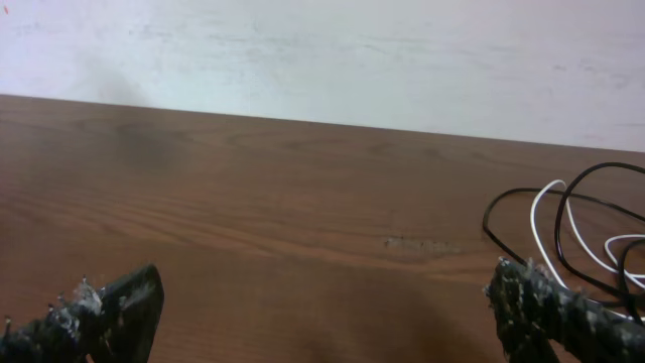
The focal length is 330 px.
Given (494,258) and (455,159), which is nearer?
(494,258)

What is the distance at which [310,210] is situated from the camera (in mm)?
397

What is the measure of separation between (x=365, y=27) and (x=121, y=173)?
42.9 cm

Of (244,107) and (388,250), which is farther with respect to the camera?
(244,107)

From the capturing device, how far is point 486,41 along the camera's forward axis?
512 mm

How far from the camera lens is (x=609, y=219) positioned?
40.1 centimetres

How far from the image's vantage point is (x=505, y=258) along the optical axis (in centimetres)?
33.8

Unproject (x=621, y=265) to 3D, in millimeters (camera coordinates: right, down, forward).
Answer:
(308, 87, 331)

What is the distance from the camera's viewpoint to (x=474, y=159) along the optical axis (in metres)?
0.52

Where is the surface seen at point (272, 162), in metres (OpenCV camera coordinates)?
(-0.070, -0.026, 0.489)

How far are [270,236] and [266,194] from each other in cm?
8.2

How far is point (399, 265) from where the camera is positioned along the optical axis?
1.067ft

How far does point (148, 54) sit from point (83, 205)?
34.2cm

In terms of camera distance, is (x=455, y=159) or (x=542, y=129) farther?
(x=542, y=129)

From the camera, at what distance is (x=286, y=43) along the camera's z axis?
22.00 inches

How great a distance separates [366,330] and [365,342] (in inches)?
0.43

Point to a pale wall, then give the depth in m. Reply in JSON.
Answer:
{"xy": [323, 50], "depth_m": 0.556}

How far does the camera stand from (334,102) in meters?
0.60
